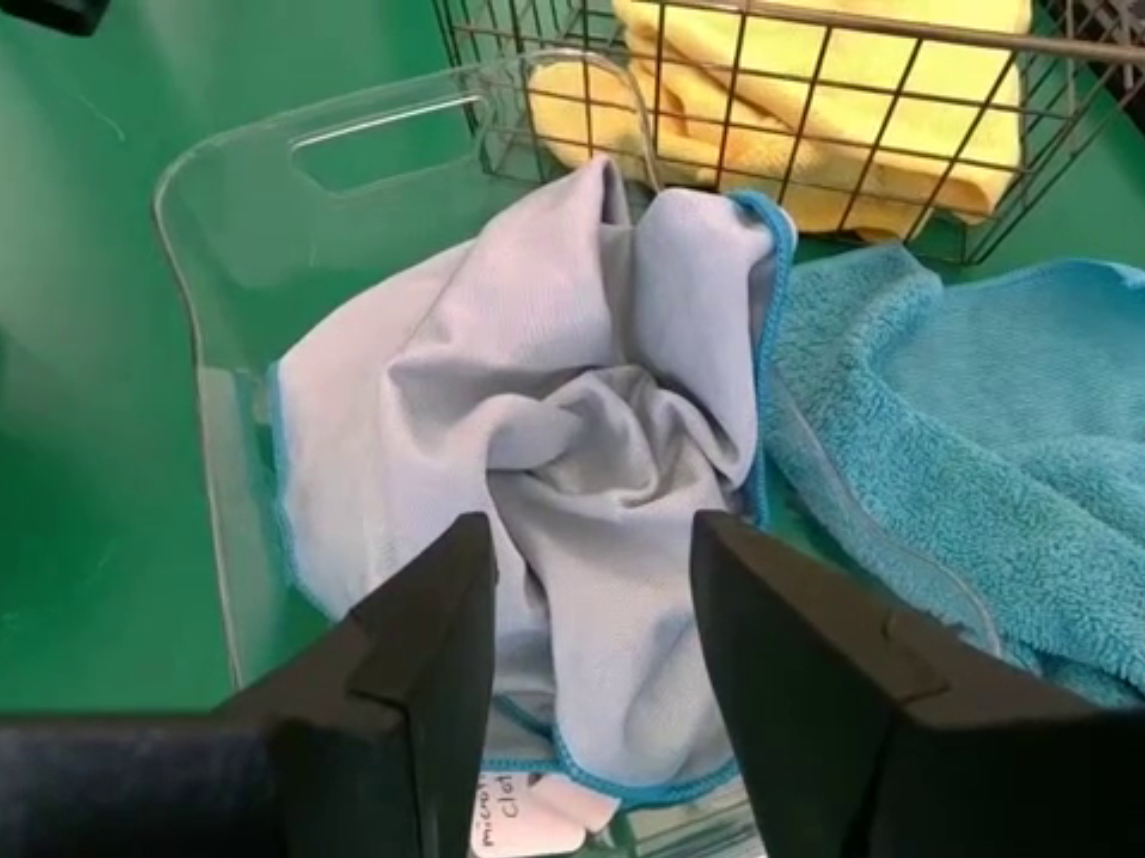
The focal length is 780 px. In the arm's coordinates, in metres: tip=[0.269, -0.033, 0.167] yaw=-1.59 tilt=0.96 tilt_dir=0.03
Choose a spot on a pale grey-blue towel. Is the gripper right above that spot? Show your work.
Pale grey-blue towel: pixel (541, 455)
Going straight down, the gripper lands at: (587, 763)
Error right in the picture ≈ -0.011 m
Error up in the picture ≈ 0.081 m
Picture right, in the arm's axes = (cos(yaw), sin(yaw)) = (cos(-1.59), sin(-1.59)) = (-0.019, -1.000)
Picture up, in the arm's axes = (-sin(yaw), cos(yaw)) = (1.000, -0.019)
Move = error right × picture right + error up × picture up = -0.011 × (-0.019, -1.000) + 0.081 × (1.000, -0.019) = (0.081, 0.009) m
Target = tip + move = (0.269, -0.033) + (0.081, 0.009) = (0.350, -0.024) m
Distance to move = √(0.081² + 0.009²) = 0.081 m
Lined up (within 0.02 m)? 0.081 ≥ 0.02, so no
